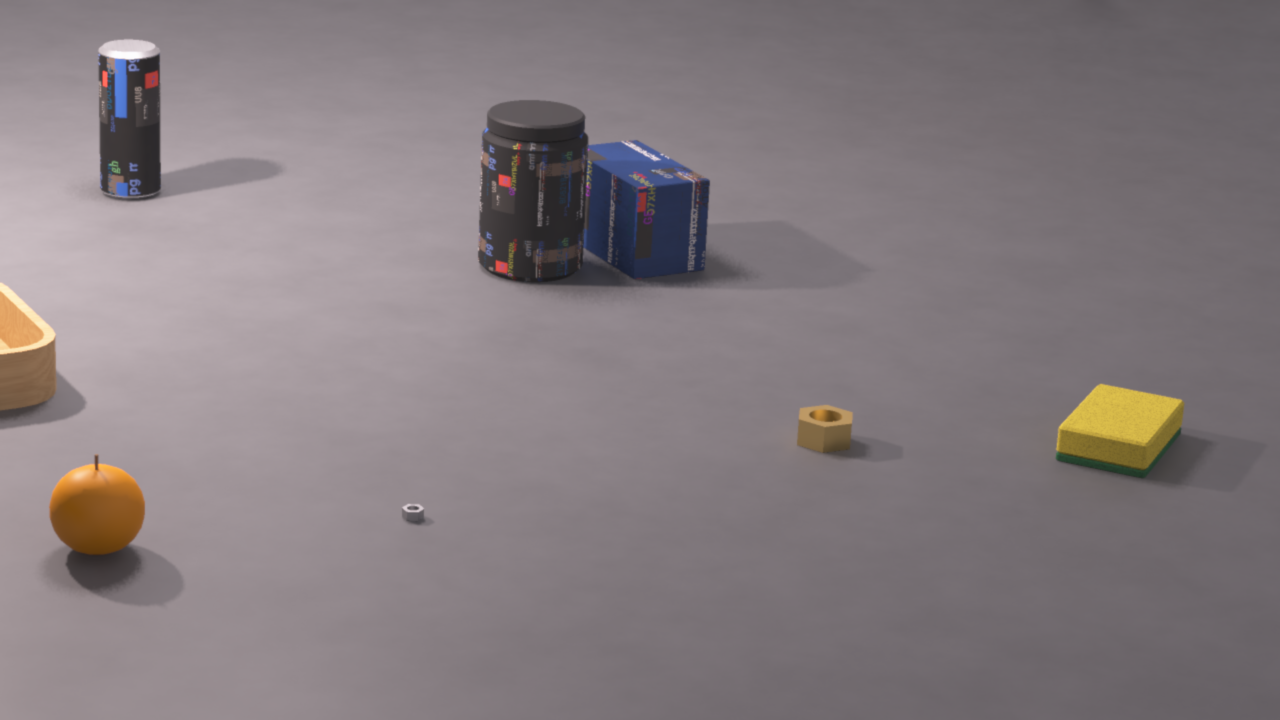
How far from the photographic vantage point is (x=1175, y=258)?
259.6cm

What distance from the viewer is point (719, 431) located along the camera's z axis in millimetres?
2155

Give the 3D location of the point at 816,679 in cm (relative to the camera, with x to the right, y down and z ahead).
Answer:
(10.7, 19.3, 178.2)

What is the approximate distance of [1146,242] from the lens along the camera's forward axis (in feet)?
8.648

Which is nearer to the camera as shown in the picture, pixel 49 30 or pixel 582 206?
pixel 582 206

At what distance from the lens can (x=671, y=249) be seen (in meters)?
2.475

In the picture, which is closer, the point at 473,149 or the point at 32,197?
the point at 32,197

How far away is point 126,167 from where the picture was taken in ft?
8.484

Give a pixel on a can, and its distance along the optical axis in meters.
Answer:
[129, 119], 2.571 meters

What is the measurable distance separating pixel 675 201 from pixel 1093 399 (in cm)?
44.6

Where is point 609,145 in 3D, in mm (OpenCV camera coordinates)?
(-26, -185, 2552)

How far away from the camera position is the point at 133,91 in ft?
8.409

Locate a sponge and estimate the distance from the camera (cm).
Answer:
(1120, 431), 212.0 cm

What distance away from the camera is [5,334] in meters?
2.239

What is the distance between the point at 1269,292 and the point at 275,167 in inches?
35.54

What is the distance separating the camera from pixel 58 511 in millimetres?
1875

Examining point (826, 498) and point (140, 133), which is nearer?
point (826, 498)

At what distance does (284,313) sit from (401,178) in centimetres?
38.6
